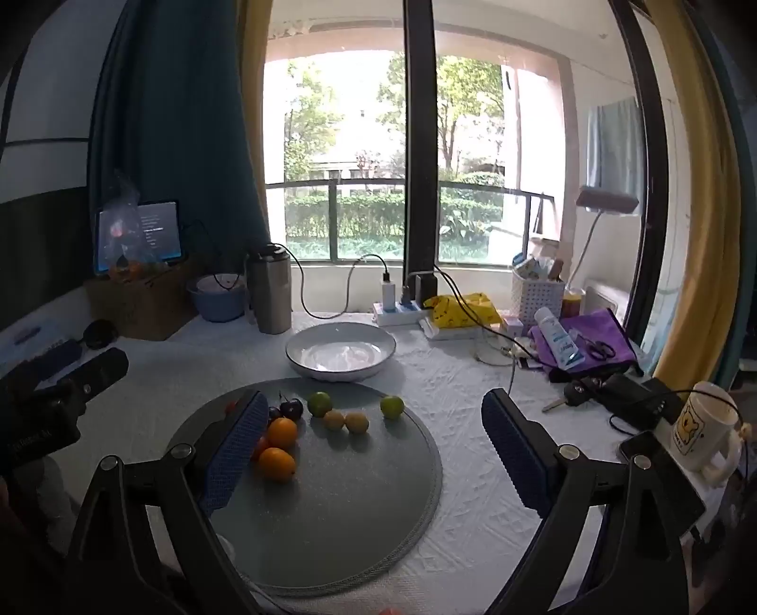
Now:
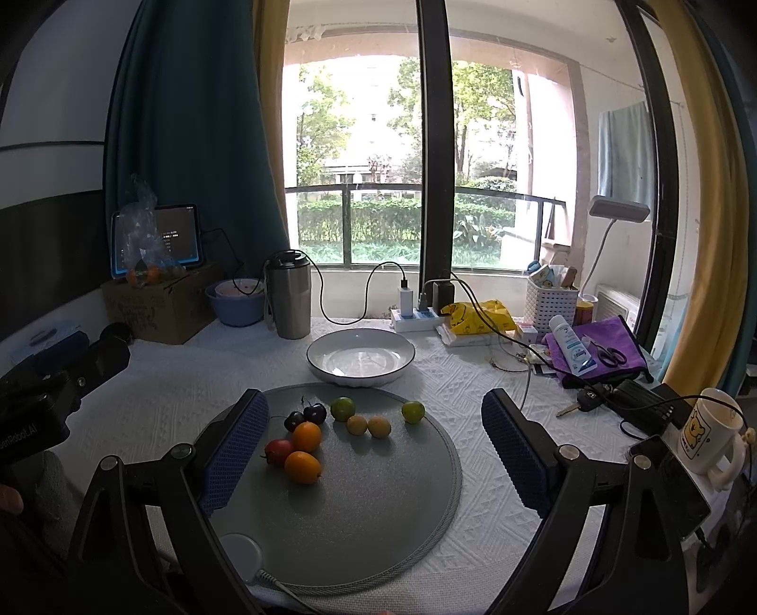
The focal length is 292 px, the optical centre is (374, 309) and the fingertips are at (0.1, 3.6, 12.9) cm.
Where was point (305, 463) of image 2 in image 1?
[279, 459]
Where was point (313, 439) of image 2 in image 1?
[289, 435]
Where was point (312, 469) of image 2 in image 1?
[287, 466]
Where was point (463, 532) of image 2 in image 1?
[444, 532]
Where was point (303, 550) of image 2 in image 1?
[277, 550]
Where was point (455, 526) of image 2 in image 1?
[435, 526]
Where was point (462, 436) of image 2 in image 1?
[444, 432]
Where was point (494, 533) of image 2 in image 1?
[476, 533]
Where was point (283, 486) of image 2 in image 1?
[256, 484]
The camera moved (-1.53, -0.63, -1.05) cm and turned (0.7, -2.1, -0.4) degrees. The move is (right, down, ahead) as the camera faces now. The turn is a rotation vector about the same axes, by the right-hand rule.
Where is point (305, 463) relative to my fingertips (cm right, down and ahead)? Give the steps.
Same point in image 1: (279, 459)
Lens distortion: too large to triangulate
Depth by eye ≈ 25.3 cm
Right of the camera ≈ -6.7 cm
Down from the camera ≈ 15.1 cm
Offset = (right, down, depth) - fingertips = (-6.7, 15.1, 25.3) - (0.1, 3.6, 12.9) = (-6.8, 11.5, 12.4) cm
If I closed now, would that point be between the fingertips? no
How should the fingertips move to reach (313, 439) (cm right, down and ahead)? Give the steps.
Same point in image 1: (289, 435)
Lens distortion: too large to triangulate
Depth by eye ≈ 29.5 cm
Right of the camera ≈ -6.6 cm
Down from the camera ≈ 14.4 cm
Offset = (right, down, depth) - fingertips = (-6.6, 14.4, 29.5) - (0.1, 3.6, 12.9) = (-6.7, 10.8, 16.6) cm
If I closed now, would that point be between the fingertips? no
